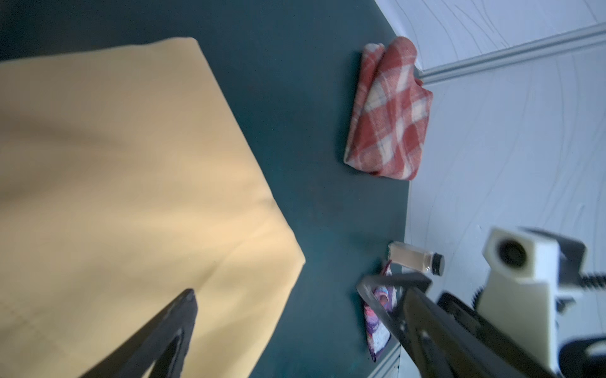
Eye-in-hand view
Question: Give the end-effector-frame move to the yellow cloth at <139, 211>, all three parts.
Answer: Left 0.114 m; up 0.002 m; forward 0.068 m.

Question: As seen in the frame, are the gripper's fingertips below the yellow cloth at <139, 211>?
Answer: Yes.

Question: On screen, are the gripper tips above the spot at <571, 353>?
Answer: Yes.

